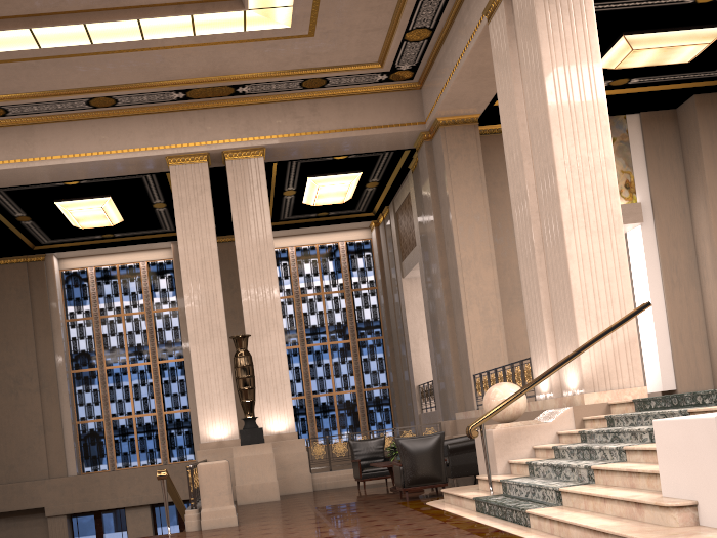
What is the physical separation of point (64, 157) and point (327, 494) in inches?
302

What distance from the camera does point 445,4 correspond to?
1448 cm

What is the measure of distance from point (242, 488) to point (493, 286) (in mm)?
5722

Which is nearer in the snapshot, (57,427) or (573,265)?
(573,265)

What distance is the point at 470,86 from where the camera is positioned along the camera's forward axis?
50.7ft

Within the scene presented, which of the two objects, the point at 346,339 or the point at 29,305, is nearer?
the point at 29,305

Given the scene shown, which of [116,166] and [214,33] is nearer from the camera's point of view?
[214,33]

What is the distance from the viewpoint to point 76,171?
1689 centimetres

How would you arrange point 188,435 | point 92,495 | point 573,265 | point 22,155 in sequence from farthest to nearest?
point 188,435 > point 92,495 > point 22,155 > point 573,265

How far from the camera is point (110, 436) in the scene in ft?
74.6

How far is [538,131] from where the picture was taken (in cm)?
1119

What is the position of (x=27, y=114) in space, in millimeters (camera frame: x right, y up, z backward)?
(-5880, 2724, -16273)

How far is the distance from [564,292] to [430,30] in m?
6.29

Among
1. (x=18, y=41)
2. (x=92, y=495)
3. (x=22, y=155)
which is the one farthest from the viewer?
(x=92, y=495)

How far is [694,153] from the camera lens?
17523mm

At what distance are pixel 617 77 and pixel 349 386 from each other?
35.2 ft

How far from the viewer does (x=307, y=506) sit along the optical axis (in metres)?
12.3

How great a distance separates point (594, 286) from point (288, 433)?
24.2 ft

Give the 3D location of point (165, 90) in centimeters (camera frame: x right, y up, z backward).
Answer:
(-336, 306, -1612)

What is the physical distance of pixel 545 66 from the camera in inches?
430

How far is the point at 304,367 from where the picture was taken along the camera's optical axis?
77.7 ft

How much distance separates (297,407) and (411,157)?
784 cm

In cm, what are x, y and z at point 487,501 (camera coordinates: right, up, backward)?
(126, -225, -863)
